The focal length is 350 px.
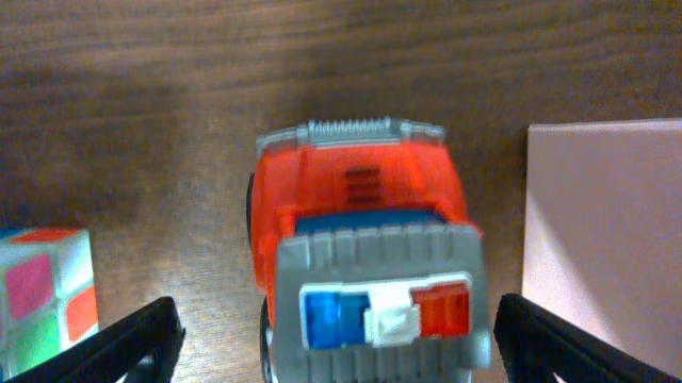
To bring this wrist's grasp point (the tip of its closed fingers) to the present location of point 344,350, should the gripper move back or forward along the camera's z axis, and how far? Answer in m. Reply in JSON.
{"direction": "back", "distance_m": 0.033}

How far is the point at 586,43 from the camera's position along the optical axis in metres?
0.13

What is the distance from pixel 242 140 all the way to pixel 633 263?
0.12 meters

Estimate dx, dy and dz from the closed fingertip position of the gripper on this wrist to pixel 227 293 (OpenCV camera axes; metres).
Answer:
(-0.044, 0.005, 0.038)

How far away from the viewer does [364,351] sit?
0.06m

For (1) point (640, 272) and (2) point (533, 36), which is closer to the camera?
(1) point (640, 272)

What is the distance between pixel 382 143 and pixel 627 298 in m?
0.08

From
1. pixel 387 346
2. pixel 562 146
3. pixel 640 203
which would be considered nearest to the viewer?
pixel 387 346

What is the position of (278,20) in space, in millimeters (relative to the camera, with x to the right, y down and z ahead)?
(-22, -59, 118)

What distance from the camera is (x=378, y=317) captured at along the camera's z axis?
0.201 feet

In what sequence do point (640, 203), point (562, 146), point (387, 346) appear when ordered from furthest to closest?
point (562, 146)
point (640, 203)
point (387, 346)

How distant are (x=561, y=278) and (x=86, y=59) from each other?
0.579 feet

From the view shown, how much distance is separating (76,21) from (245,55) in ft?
0.18

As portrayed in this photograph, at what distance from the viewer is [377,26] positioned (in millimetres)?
121

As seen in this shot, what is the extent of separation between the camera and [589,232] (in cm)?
10.3

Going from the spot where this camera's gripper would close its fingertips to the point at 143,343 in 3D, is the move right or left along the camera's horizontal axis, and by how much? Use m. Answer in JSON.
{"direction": "left", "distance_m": 0.044}

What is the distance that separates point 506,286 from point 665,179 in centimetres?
7.4

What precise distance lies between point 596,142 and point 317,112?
3.44 inches

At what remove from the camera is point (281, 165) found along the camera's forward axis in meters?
0.09

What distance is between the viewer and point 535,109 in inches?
5.08

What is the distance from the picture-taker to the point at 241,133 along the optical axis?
12.3cm

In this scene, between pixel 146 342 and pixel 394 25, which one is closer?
pixel 146 342

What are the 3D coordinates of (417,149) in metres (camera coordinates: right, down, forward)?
(0.019, -0.011, 0.089)

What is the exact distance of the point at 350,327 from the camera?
6.2 cm

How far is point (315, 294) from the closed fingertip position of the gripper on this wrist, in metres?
0.04

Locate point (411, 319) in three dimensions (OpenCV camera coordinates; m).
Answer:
(0.012, 0.023, 0.061)

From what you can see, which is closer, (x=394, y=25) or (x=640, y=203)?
(x=640, y=203)
